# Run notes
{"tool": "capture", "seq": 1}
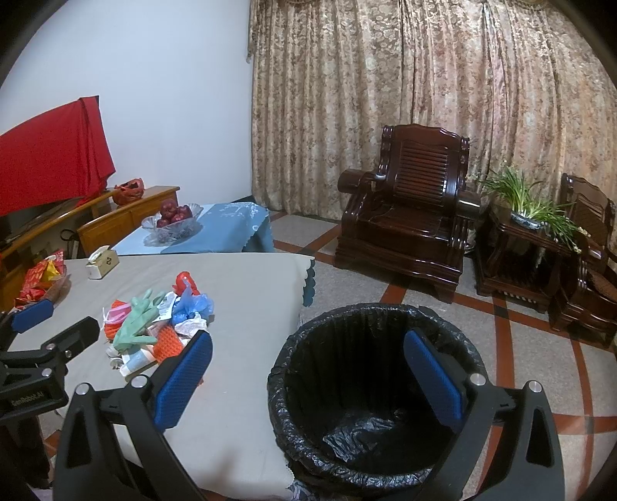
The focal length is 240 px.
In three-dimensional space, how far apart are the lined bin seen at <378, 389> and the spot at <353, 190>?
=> 1.147 m
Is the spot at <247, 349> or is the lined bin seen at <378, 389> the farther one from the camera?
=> the lined bin seen at <378, 389>
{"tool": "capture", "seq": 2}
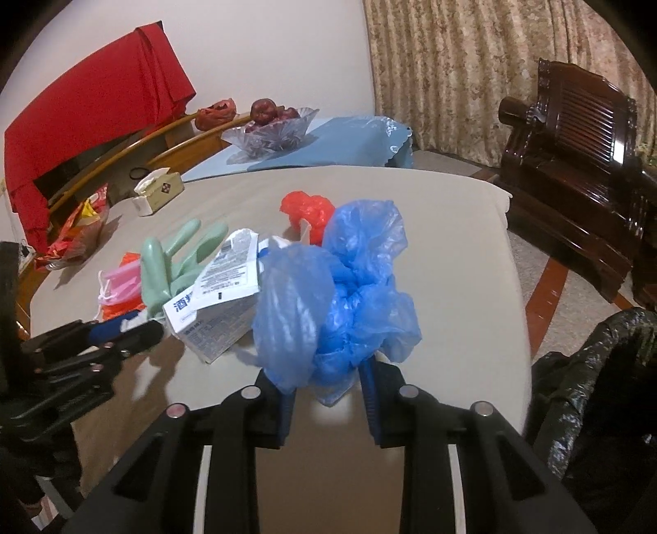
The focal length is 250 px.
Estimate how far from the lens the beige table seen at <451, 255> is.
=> 0.223 m
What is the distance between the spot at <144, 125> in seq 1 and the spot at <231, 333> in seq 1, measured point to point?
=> 1.966 m
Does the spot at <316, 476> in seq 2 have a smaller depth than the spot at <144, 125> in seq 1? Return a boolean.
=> true
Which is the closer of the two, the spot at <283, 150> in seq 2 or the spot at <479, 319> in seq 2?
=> the spot at <479, 319> in seq 2
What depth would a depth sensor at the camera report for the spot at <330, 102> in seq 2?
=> 1.765 m
